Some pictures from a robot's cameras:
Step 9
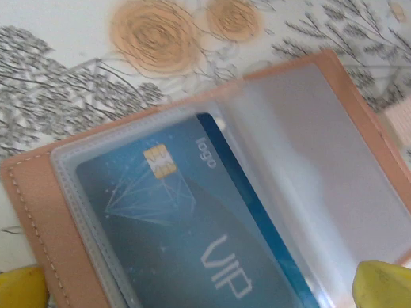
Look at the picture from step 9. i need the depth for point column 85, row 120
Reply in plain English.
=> Close to 4.5 in.
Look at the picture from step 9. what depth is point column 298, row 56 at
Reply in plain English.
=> I'd estimate 6.4 in.
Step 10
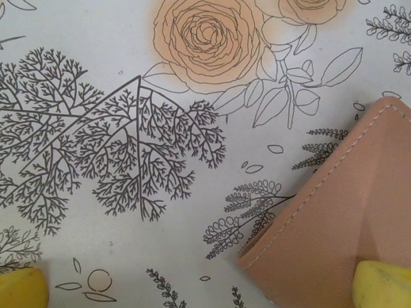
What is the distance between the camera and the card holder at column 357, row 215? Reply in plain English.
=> Maybe 3.8 in.
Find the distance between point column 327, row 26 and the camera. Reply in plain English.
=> Close to 4.5 in.
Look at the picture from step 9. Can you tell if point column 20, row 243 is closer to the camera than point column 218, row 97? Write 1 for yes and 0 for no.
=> 1
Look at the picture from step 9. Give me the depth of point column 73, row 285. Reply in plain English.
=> 3.7 in.
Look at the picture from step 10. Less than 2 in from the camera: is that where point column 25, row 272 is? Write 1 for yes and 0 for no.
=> 0
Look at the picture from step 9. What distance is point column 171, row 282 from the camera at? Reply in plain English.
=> I'd say 3.8 in.
